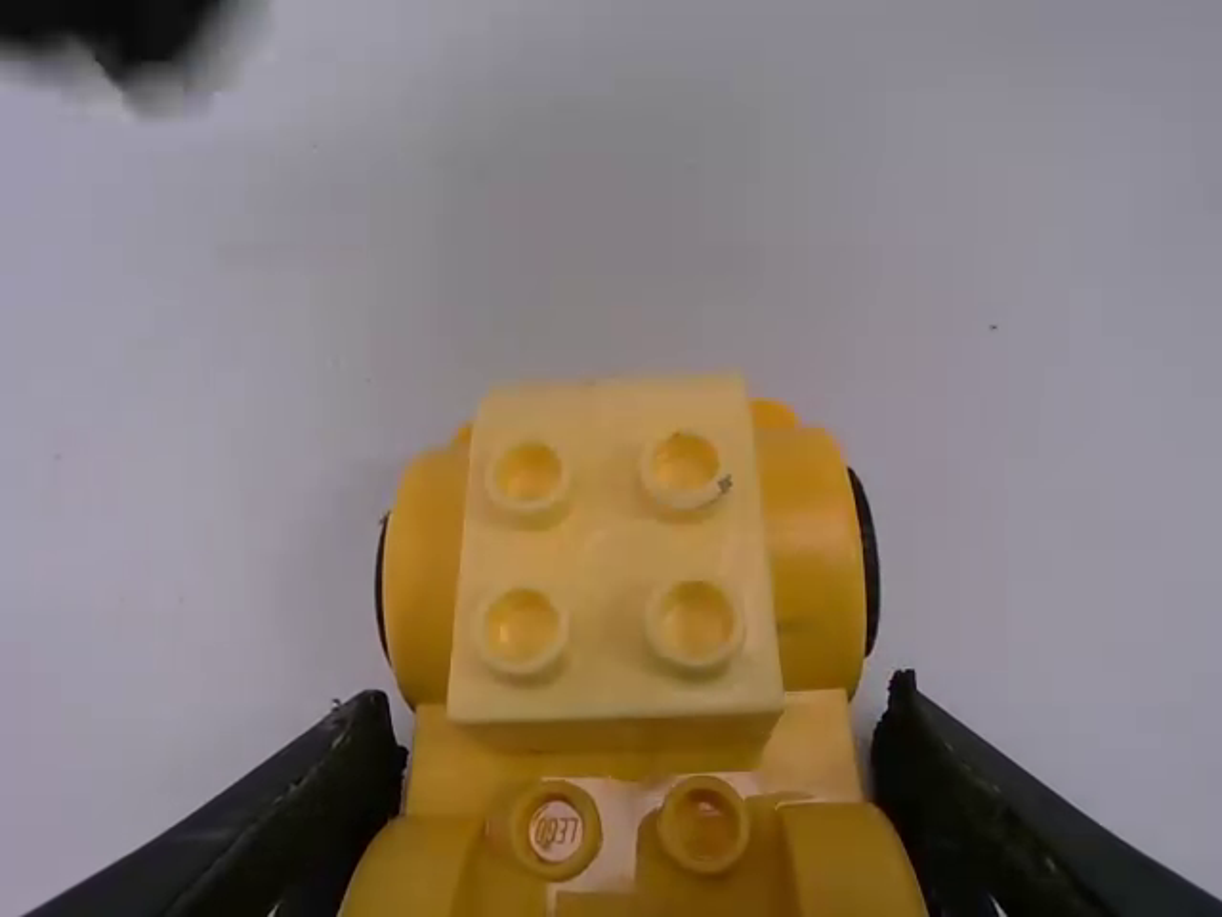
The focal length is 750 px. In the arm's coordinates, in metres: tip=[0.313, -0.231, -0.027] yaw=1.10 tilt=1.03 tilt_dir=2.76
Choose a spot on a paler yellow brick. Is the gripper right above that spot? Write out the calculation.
Paler yellow brick: pixel (615, 554)
Going straight down, the gripper lands at: (631, 736)
Offset right in the image ≈ 0.003 m
Offset up in the image ≈ 0.012 m
Image right, in the arm's axes = (cos(yaw), sin(yaw)) = (cos(1.10), sin(1.10)) = (0.454, 0.891)
Image up, in the arm's axes = (-sin(yaw), cos(yaw)) = (-0.891, 0.454)
Move = offset right * image right + offset up * image up = 0.003 * (0.454, 0.891) + 0.012 * (-0.891, 0.454) = (-0.009, 0.008) m
Goal = tip + move = (0.313, -0.231) + (-0.009, 0.008) = (0.304, -0.223) m
Length of the move = sqrt((-0.009)^2 + 0.008^2) = 0.012 m
Lined up (within 0.02 m)? 0.012 < 0.02, so yes
